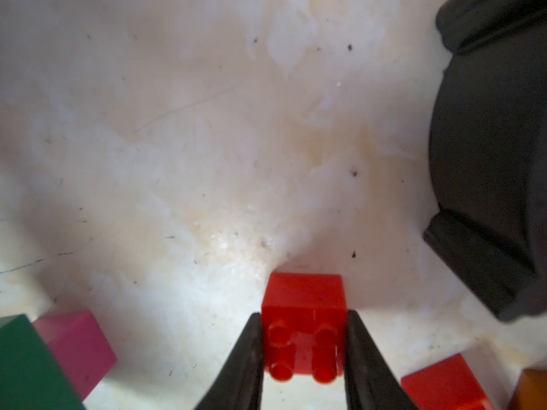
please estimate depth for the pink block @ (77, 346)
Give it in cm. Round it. 11 cm.
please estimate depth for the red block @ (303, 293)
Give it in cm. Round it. 9 cm.
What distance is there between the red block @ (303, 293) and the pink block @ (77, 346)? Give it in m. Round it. 0.11 m.
